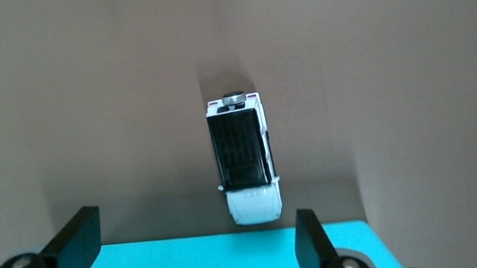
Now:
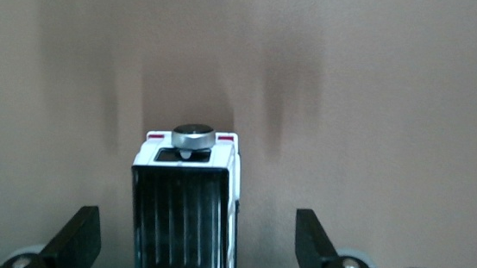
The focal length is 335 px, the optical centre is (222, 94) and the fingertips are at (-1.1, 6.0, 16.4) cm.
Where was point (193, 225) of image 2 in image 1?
[244, 140]
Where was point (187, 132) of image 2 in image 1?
[230, 95]
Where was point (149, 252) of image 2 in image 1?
[225, 160]
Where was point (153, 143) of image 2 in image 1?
[213, 106]
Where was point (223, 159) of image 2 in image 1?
[252, 105]
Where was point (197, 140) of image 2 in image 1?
[236, 98]
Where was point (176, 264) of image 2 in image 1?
[240, 162]
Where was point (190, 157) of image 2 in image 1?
[234, 108]
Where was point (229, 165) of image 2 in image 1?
[256, 107]
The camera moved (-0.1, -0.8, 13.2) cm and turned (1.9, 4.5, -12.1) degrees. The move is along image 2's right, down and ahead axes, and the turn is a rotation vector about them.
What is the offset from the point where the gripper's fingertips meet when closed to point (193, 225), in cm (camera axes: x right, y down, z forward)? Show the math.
In image 1: (244, 140)
Lens distortion: small
With the camera's turn undone = (244, 140) rotated by (-1.9, -4.5, 12.1) degrees = (207, 152)
Shift in y = 152 - 225 = -73 px
Pixels from centre = 152 - 94 = 58 px
Depth = (focal length * move down - pixels from centre * move ahead) / shift = (335 * (-0.8) - 58 * 13.2) / (-73) = (-268 - 765.6) / (-73) = -1033.6 / (-73) = 14.2 cm
Right of the camera = (x - centre x) * depth / focal length = (193 - 222) * 14.2 / 335 = -1.2 cm
Down from the camera = (y - centre y) * depth / focal length = (225 - 94) * 14.2 / 335 = 5.6 cm
Offset = (right, down, depth) - fingertips = (-1.2, 5.6, 14.2) - (-1.1, 6.0, 16.4) = (-0.1, -0.4, -2.2) cm
Between the fingers? yes
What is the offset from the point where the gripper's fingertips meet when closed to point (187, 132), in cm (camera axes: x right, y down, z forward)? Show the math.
In image 1: (230, 95)
Lens distortion: small
With the camera's turn undone = (230, 95) rotated by (-1.9, -4.5, 12.1) degrees = (202, 105)
Shift in y = 105 - 132 = -27 px
Pixels from centre = 105 - 94 = 11 px
Depth = (focal length * move down - pixels from centre * move ahead) / shift = (335 * (-0.8) - 11 * 13.2) / (-27) = (-268 - 145.2) / (-27) = -413.2 / (-27) = 15.3 cm
Right of the camera = (x - centre x) * depth / focal length = (187 - 222) * 15.3 / 335 = -1.6 cm
Down from the camera = (y - centre y) * depth / focal length = (132 - 94) * 15.3 / 335 = 1.7 cm
Offset = (right, down, depth) - fingertips = (-1.6, 1.7, 15.3) - (-1.1, 6.0, 16.4) = (-0.5, -4.3, -1.1) cm
Between the fingers? no
